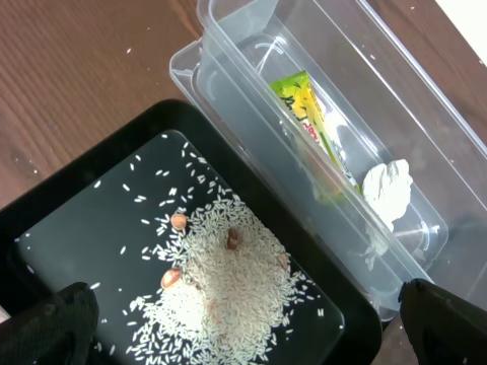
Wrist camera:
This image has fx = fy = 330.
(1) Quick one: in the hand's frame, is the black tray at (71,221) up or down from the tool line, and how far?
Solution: 2.7 in down
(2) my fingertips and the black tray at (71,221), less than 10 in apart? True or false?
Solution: true
